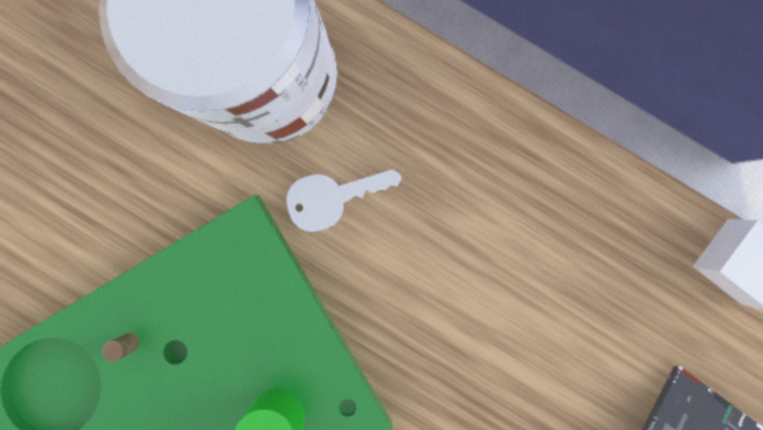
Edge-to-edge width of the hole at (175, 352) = 1.1cm
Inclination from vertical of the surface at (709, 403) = 72°
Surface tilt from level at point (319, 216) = 0°
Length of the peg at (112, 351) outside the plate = 1.9cm
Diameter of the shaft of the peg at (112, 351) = 0.9cm
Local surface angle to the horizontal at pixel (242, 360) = 0°
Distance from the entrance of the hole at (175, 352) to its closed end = 0.9cm
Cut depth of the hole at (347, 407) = 0.4cm
